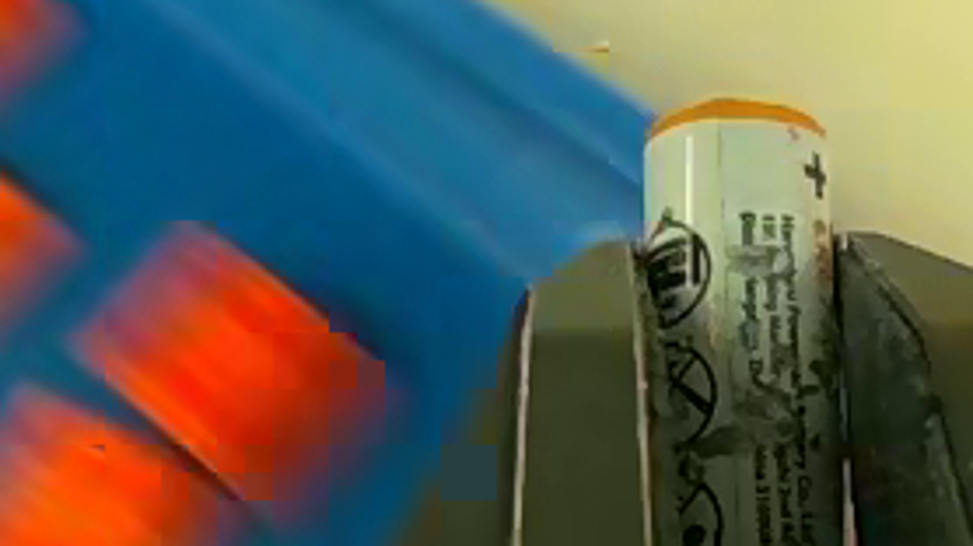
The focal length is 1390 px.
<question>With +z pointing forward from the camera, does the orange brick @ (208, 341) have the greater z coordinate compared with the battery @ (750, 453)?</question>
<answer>yes</answer>
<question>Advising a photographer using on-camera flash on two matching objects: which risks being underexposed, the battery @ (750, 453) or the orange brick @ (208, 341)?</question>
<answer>the orange brick</answer>
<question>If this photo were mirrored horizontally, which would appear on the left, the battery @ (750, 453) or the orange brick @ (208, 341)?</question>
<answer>the battery</answer>
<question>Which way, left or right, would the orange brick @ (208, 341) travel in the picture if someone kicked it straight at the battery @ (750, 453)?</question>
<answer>right</answer>
